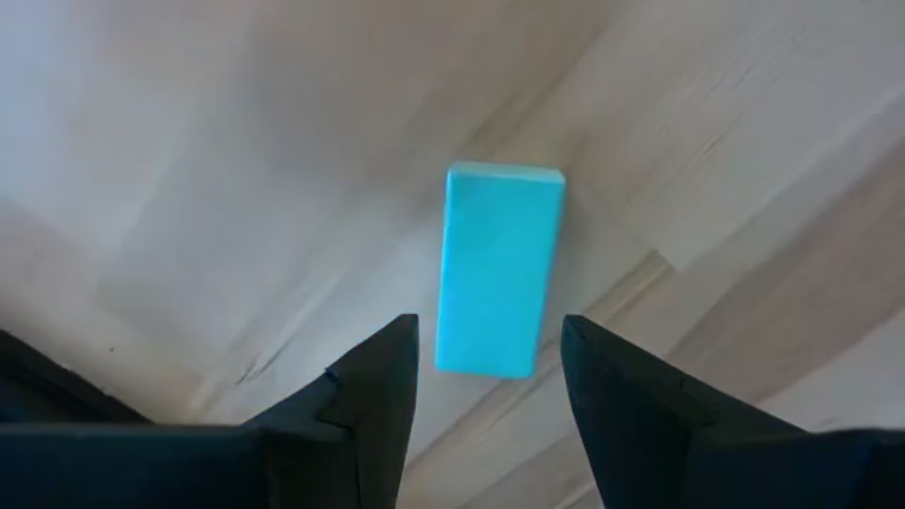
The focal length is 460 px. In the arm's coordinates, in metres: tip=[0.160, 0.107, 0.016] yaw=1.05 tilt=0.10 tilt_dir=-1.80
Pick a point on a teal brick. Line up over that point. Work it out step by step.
Teal brick: at (494, 269)
Spot straight below the gripper: (498, 302)
Error right in the image ≈ -0.002 m
Error up in the image ≈ 0.009 m
Image right, in the arm's axes = (cos(yaw), sin(yaw)) = (cos(1.05), sin(1.05)) = (0.498, 0.867)
Image up, in the arm's axes = (-sin(yaw), cos(yaw)) = (-0.867, 0.498)
Move = error right * image right + error up * image up = -0.002 * (0.498, 0.867) + 0.009 * (-0.867, 0.498) = (-0.009, 0.003) m
New position = tip + move = (0.160, 0.107) + (-0.009, 0.003) = (0.151, 0.110) m
Length of the move = sqrt((-0.009)^2 + 0.003^2) = 0.009 m
Lined up already (within 0.02 m)? 0.009 < 0.02, so yes
